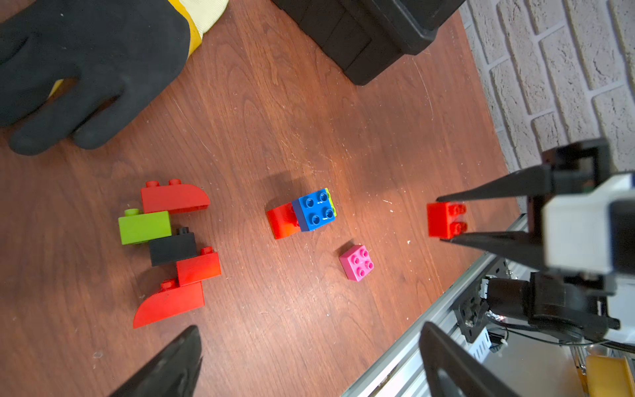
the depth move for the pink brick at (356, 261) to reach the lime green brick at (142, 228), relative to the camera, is closer
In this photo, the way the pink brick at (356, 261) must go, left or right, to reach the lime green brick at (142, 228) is left.
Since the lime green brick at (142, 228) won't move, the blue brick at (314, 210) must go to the left in the image to meet it.
